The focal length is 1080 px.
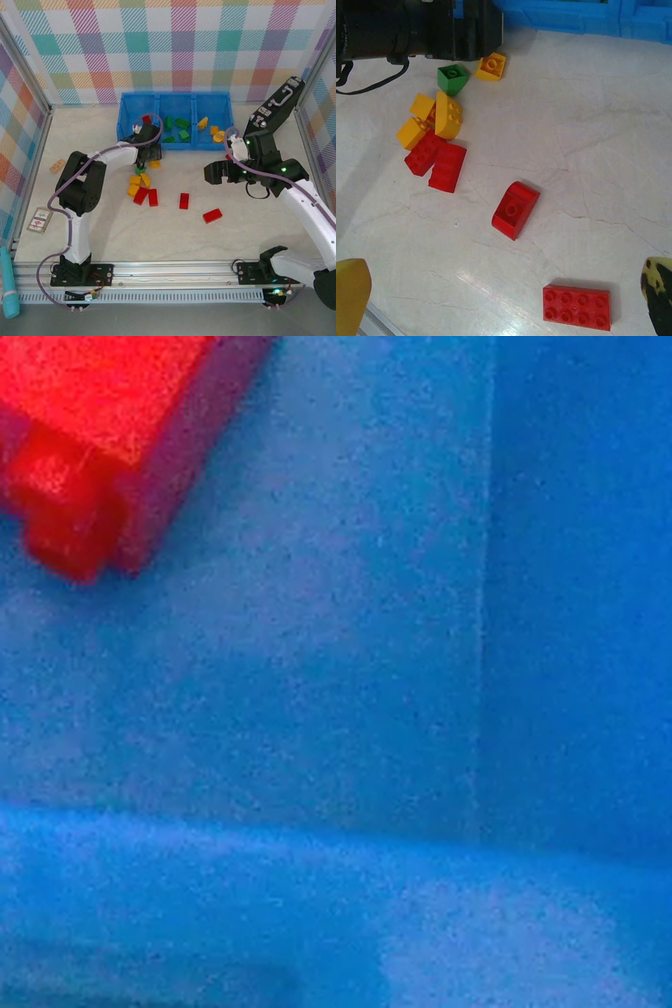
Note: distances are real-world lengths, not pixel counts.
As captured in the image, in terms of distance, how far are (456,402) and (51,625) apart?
0.182 feet

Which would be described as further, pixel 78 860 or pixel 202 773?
pixel 202 773

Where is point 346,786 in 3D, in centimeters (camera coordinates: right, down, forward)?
(0.1, 1.3, 12.4)

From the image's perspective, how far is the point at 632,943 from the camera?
7.1 cm

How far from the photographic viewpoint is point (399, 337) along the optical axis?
5.44 inches

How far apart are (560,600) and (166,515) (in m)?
0.043

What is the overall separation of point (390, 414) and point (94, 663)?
1.83 inches

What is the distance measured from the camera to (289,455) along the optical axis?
0.434 feet

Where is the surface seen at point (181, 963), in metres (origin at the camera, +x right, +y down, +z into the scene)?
(-0.010, 0.018, 0.066)

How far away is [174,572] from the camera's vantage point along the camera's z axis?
0.415 ft

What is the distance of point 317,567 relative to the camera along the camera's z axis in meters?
0.129

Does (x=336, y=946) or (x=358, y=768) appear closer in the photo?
(x=336, y=946)

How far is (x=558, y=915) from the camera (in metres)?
0.071

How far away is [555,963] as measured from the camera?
0.229ft

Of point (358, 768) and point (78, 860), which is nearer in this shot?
point (78, 860)

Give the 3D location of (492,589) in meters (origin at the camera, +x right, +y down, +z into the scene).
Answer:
(0.017, -0.009, 0.130)

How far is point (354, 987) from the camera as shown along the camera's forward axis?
0.067 meters

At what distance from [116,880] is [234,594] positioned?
6.4 cm

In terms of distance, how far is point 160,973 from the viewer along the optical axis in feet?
0.217
